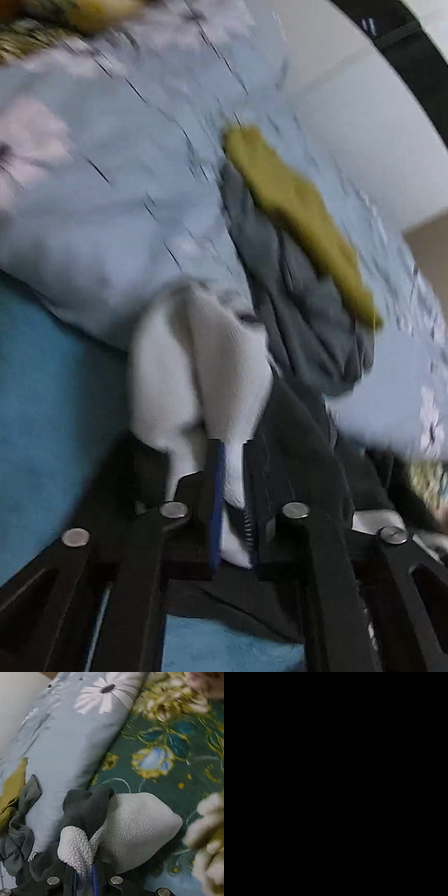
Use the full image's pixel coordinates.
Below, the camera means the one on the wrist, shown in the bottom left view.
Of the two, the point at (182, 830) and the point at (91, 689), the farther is the point at (91, 689).
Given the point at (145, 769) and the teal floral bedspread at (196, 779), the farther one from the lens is the point at (145, 769).
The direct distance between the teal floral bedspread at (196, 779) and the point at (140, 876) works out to 17 cm.
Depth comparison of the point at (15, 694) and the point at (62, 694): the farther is the point at (15, 694).
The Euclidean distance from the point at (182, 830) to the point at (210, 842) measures 5 cm.
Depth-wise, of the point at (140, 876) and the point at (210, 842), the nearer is the point at (210, 842).
